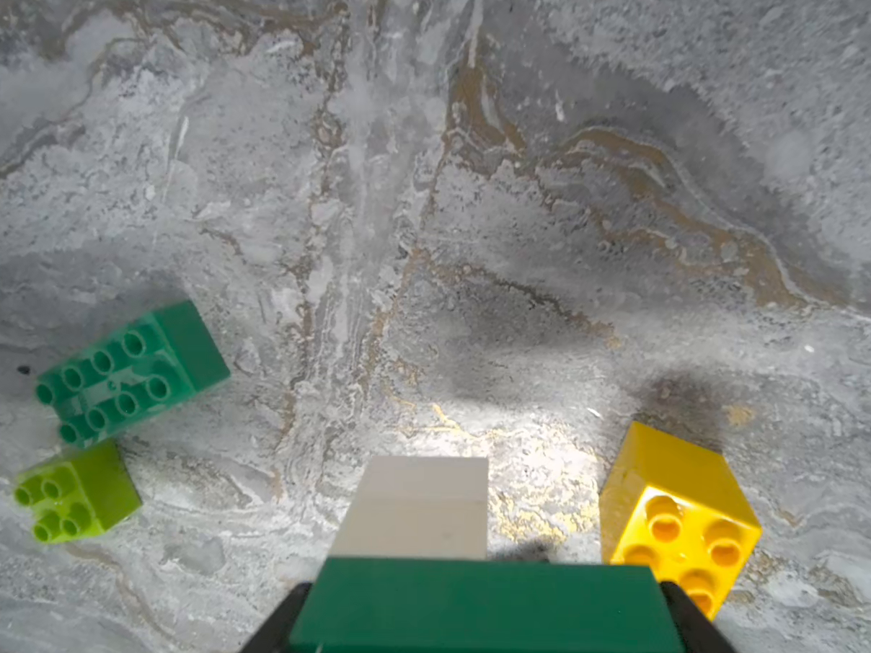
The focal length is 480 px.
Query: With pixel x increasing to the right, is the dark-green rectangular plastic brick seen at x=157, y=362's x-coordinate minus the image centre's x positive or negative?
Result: Negative.
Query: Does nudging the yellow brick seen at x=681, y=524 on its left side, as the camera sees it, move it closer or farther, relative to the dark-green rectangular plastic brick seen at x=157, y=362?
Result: Farther.
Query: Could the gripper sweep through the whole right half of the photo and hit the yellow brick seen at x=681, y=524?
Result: Yes.
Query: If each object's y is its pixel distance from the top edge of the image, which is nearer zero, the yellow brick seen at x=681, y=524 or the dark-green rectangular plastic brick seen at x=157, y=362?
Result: The dark-green rectangular plastic brick.
